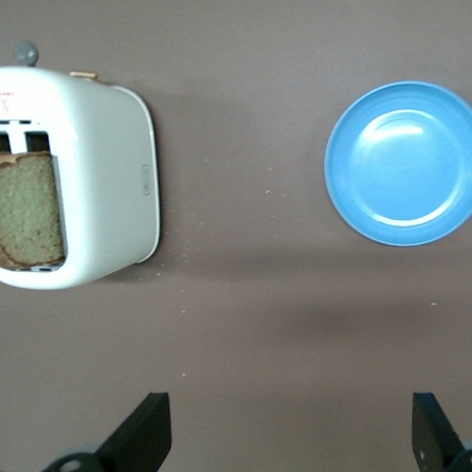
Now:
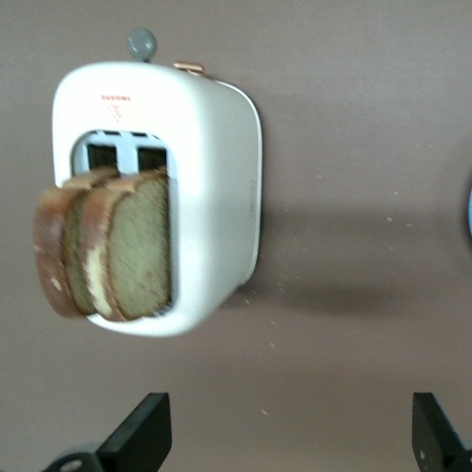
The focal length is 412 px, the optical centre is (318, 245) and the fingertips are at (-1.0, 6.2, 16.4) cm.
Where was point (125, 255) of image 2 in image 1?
[10, 212]
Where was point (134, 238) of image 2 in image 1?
[19, 200]
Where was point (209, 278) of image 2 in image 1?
[94, 236]
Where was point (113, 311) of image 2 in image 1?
[0, 255]
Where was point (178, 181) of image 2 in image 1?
[58, 158]
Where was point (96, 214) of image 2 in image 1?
out of view
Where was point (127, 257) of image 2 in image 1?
[12, 214]
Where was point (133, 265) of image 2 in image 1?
[19, 221]
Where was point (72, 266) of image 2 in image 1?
out of view
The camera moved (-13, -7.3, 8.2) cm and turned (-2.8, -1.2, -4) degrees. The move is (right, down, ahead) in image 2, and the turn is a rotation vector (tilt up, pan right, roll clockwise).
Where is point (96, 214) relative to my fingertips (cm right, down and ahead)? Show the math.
In image 1: out of view, so can't triangulate
Depth by eye ≈ 26.0 cm
Right of the camera ≈ -14.2 cm
Down from the camera ≈ -2.0 cm
Offset = (right, down, depth) − fingertips = (-14.2, -2.0, 26.0) − (-1.0, 6.2, 16.4) = (-13.2, -8.2, 9.6) cm
Would the fingertips close on that exact spot? no
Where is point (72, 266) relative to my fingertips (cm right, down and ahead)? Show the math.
In image 1: out of view, so can't triangulate
Depth by eye ≈ 27.5 cm
Right of the camera ≈ -16.6 cm
Down from the camera ≈ 1.4 cm
Offset = (right, down, depth) − fingertips = (-16.6, 1.4, 27.5) − (-1.0, 6.2, 16.4) = (-15.6, -4.8, 11.1) cm
Would the fingertips close on that exact spot? no
